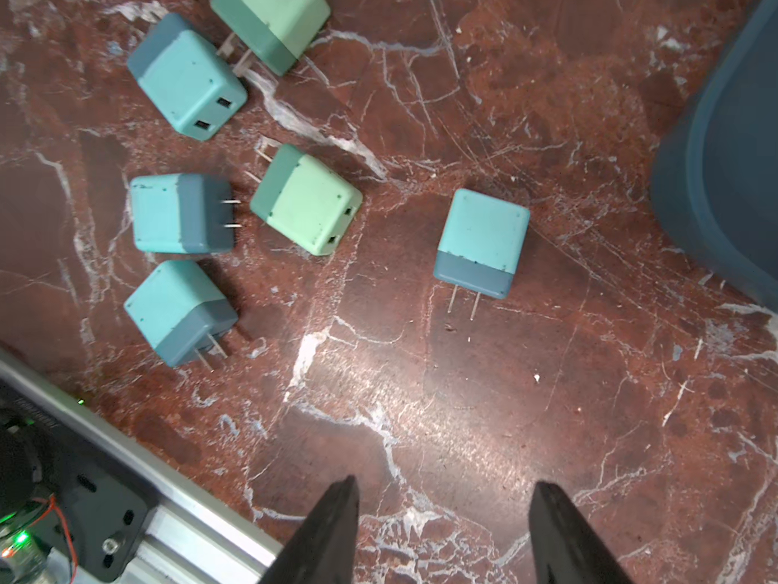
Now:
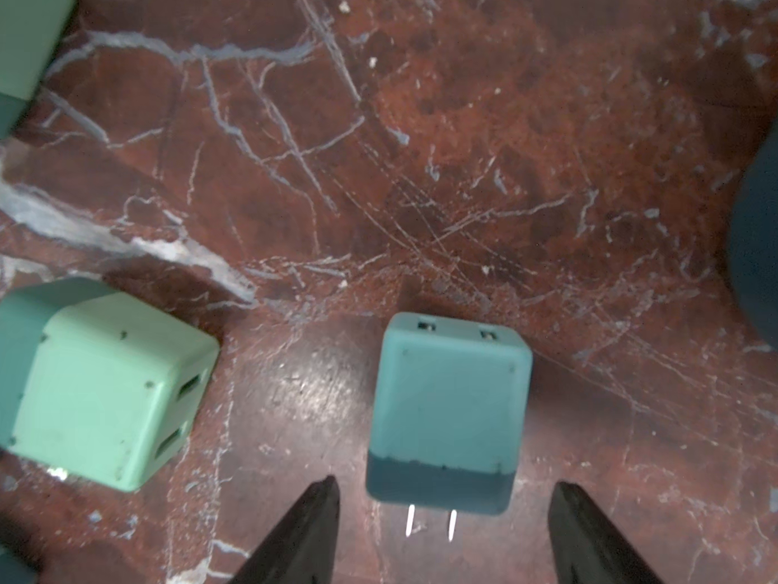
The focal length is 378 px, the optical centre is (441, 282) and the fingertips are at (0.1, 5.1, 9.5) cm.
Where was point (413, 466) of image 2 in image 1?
[460, 258]
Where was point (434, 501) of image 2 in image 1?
[468, 280]
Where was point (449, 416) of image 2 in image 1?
[482, 235]
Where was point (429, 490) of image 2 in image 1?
[466, 273]
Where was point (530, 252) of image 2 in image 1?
[539, 172]
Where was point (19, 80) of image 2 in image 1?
[299, 49]
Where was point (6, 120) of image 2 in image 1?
[286, 67]
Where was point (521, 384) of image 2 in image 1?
[522, 225]
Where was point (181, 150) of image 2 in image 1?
[363, 93]
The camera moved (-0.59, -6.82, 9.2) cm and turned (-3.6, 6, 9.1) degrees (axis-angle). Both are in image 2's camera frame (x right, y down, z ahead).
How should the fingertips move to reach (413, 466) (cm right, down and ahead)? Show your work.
In image 1: (460, 258)
Lens distortion: small
With the camera's turn undone = (460, 258) rotated by (3.6, -6, -9.1) degrees = (415, 235)
Parallax in y = 235 - 466 = -231 px
Pixels from centre = 235 - 282 = -47 px
Depth = (focal length * move down - pixels from centre * move ahead) / parallax = (378 * (-6.82) - (-47) * 9.2) / (-231) = (-2577.96 - (-432.4)) / (-231) = -2145.56 / (-231) = 9.3 cm
Right of the camera ≈ -0.7 cm
Down from the camera ≈ 4.2 cm
From the fingertips = (right, down, depth) - fingertips = (-0.7, 4.2, 9.3) - (0.1, 5.1, 9.5) = (-0.8, -0.9, -0.2) cm
Is that point where the fingertips would close? yes
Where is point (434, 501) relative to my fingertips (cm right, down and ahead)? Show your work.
In image 1: (468, 280)
Lens distortion: small
With the camera's turn undone = (468, 280) rotated by (3.6, -6, -9.1) degrees = (426, 255)
Parallax in y = 255 - 501 = -246 px
Pixels from centre = 255 - 282 = -27 px
Depth = (focal length * move down - pixels from centre * move ahead) / parallax = (378 * (-6.82) - (-27) * 9.2) / (-246) = (-2577.96 - (-248.4)) / (-246) = -2329.56 / (-246) = 9.5 cm
Right of the camera ≈ -0.2 cm
Down from the camera ≈ 5.1 cm
From the fingertips = (right, down, depth) - fingertips = (-0.2, 5.1, 9.5) - (0.1, 5.1, 9.5) = (-0.3, 0.0, 0.0) cm
Is that point where the fingertips would close? yes
